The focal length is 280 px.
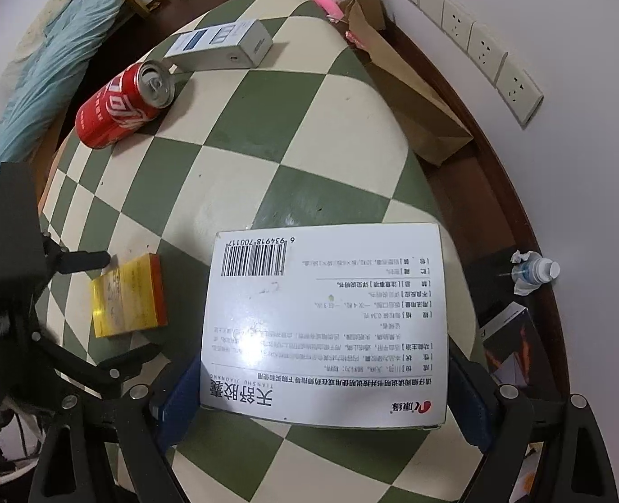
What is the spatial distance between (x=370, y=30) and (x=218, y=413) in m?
0.641

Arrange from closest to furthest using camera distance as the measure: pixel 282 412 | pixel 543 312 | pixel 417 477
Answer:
pixel 282 412 < pixel 417 477 < pixel 543 312

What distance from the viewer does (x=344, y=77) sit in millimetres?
173

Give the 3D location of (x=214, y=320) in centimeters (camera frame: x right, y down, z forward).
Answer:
(-3.5, 2.5, 9.5)

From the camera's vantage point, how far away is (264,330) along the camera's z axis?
0.292 feet

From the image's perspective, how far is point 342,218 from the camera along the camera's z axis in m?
0.157

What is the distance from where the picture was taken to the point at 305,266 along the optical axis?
0.305 feet

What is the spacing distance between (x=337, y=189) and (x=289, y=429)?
0.149 meters

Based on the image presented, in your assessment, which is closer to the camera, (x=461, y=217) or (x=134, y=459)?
(x=134, y=459)

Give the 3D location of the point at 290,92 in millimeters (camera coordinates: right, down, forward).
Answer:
(-15, -118, 183)

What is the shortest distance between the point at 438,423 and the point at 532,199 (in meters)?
0.510

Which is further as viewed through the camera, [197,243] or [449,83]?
[449,83]

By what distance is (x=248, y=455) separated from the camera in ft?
0.493

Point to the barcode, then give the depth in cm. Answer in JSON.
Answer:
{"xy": [254, 259], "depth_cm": 9.9}

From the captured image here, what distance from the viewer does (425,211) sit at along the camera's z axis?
145 mm

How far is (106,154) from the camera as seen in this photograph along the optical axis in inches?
9.91

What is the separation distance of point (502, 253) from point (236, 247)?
590mm

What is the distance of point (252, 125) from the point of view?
18.7cm
